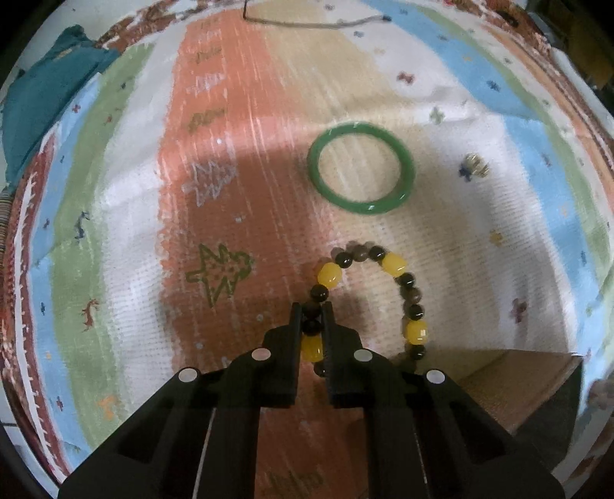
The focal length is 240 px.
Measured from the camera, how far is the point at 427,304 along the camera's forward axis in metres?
0.127

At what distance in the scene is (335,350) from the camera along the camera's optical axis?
0.080 meters

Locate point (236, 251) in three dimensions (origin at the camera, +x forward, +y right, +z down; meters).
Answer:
(0.134, -0.044, -0.001)

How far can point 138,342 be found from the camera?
4.70 inches

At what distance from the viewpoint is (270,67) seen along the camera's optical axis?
0.176 metres

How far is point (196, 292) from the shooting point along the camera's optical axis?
0.127 metres

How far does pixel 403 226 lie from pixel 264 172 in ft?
0.313

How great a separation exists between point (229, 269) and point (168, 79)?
0.249 m

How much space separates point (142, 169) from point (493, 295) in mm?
284

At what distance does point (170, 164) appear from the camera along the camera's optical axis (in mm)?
149

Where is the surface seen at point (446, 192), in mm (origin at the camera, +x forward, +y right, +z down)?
(143, 95, -43)

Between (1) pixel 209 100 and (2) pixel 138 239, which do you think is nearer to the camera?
(2) pixel 138 239

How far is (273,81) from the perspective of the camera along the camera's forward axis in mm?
170

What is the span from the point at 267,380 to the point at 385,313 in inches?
3.23

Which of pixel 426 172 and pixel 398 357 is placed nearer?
pixel 398 357

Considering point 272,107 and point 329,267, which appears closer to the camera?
point 329,267

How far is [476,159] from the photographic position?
14.7cm

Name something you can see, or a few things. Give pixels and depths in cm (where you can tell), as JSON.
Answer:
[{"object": "small gold charm", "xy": [476, 166], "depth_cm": 14.6}, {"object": "green bangle", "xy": [361, 168]}]
